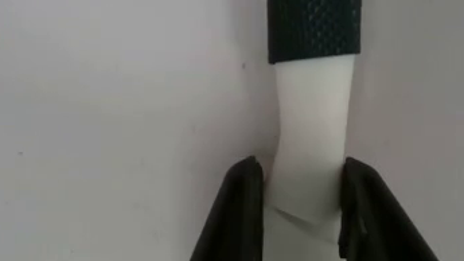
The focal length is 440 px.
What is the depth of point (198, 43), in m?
0.113
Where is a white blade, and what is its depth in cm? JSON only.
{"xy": [305, 144], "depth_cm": 11.5}
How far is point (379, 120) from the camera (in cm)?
12.0
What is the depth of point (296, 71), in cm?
10.8
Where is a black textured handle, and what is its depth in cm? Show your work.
Pixel: (312, 3)
Edge pixels: (266, 3), (361, 3)
Apparent size = 361 - 266 = 95 px
True size ≈ 2.3 cm
Distance from the camera = focal length × true size / apparent size = 440 × 2.3 / 95 = 10.7 cm
